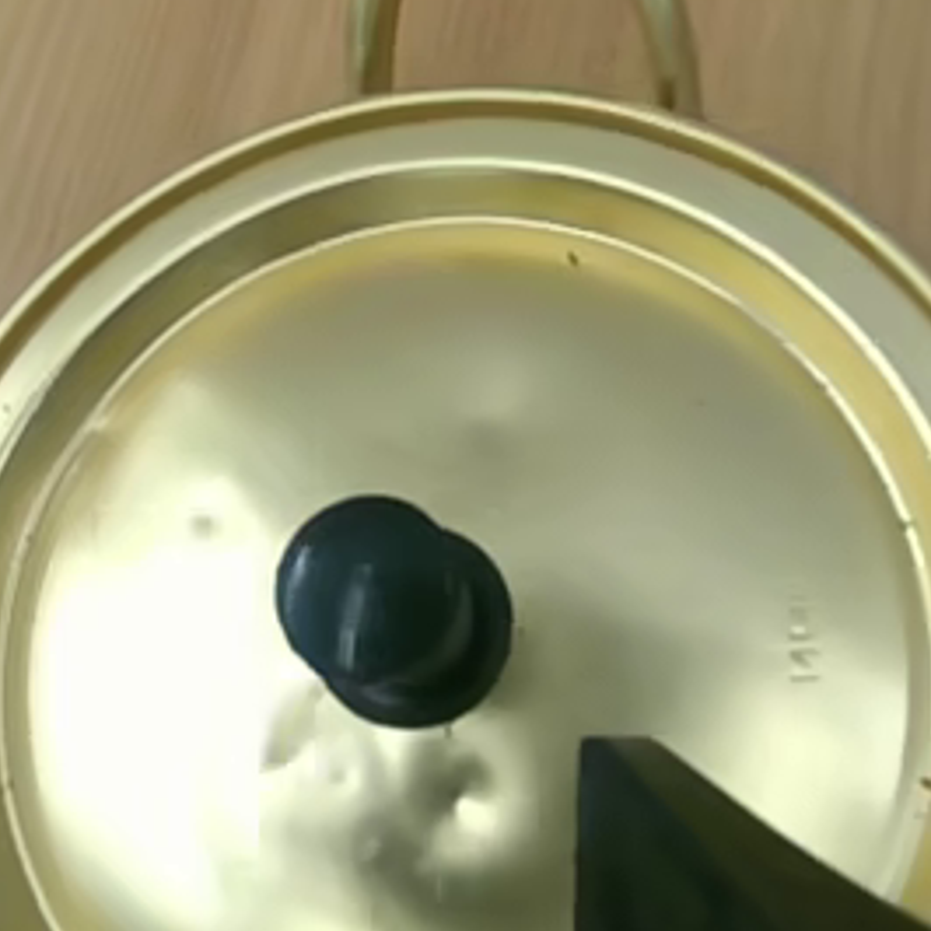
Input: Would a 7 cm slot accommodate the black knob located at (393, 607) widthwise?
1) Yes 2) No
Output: 1)
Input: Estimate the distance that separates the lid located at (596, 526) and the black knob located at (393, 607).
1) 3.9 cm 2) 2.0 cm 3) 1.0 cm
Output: 1)
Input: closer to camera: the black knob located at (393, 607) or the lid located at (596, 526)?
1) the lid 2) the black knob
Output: 2)
